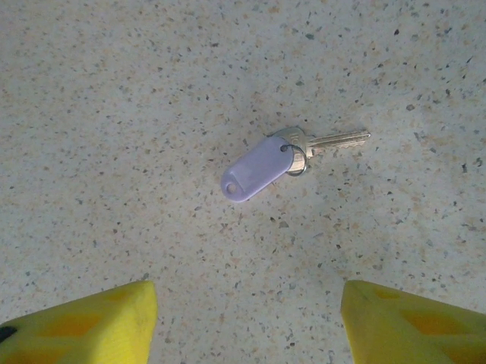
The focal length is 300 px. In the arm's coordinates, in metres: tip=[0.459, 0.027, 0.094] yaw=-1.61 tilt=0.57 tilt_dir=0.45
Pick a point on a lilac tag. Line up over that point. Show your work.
Lilac tag: at (257, 168)
Going straight down, the gripper lands at: (288, 250)
Offset right in the picture ≈ -0.017 m
Offset up in the picture ≈ 0.047 m
Picture right, in the arm's axes = (cos(yaw), sin(yaw)) = (cos(-1.61), sin(-1.61)) = (-0.039, -0.999)
Picture up, in the arm's axes = (-sin(yaw), cos(yaw)) = (0.999, -0.039)
Move = offset right × picture right + offset up × picture up = -0.017 × (-0.039, -0.999) + 0.047 × (0.999, -0.039) = (0.048, 0.015) m
Goal = tip + move = (0.459, 0.027) + (0.048, 0.015) = (0.507, 0.042) m
Length of the move = √(0.048² + 0.015²) = 0.050 m
Lined up already (within 0.02 m)? 0.050 ≥ 0.02, so no
